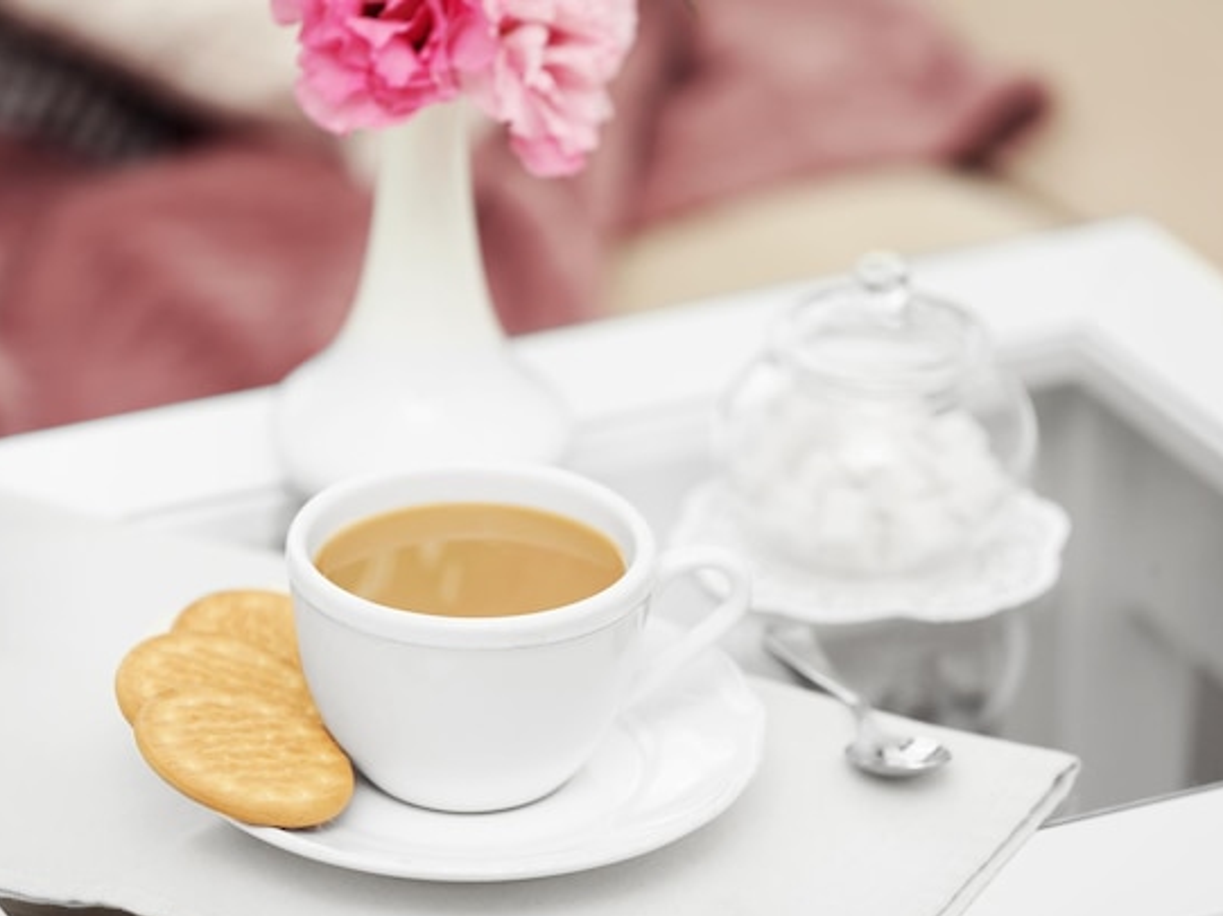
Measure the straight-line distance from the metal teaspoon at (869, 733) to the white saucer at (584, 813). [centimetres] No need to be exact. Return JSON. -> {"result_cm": 10}
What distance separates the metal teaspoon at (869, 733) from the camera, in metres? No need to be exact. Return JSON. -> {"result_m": 0.99}
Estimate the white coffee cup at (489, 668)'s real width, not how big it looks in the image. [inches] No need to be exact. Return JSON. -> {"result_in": 3}
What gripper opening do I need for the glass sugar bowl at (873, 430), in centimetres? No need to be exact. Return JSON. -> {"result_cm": 10}
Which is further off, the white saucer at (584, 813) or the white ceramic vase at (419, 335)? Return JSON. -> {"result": "white ceramic vase"}
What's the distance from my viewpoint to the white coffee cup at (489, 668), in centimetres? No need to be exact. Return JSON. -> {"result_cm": 91}
